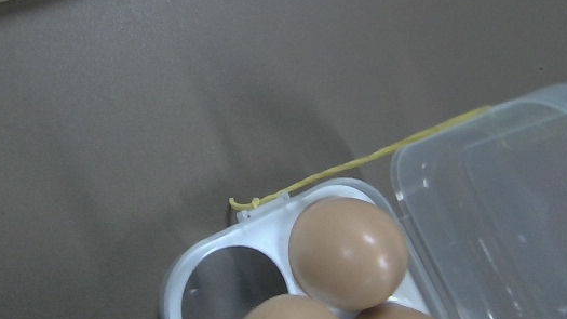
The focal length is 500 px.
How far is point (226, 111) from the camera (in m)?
0.243
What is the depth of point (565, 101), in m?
0.131
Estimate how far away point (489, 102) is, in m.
0.294
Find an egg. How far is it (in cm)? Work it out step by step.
Location: (348, 246)
Edge pixels: (289, 254), (407, 254)
Size in the image = 407 - 289 = 118 px
Real size: about 4.4 cm
Distance = focal length * real size / size in the image = 500 * 4.4 / 118 = 18.6 cm
